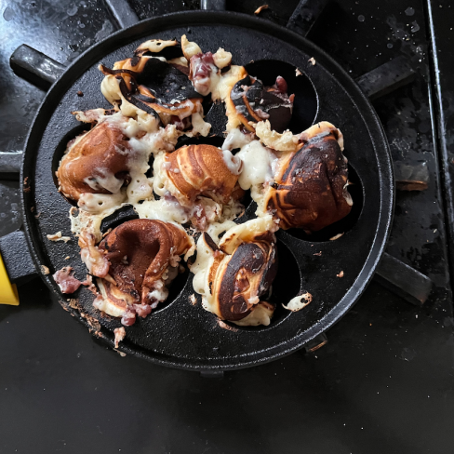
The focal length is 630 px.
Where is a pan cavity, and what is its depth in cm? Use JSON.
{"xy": [280, 289], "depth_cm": 40.0}
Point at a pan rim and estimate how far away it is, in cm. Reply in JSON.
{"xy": [293, 41], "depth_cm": 39.0}
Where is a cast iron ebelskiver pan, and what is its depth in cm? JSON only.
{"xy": [295, 248], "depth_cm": 37.7}
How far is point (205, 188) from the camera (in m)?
0.360
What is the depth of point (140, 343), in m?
0.367
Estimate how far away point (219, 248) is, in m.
0.362
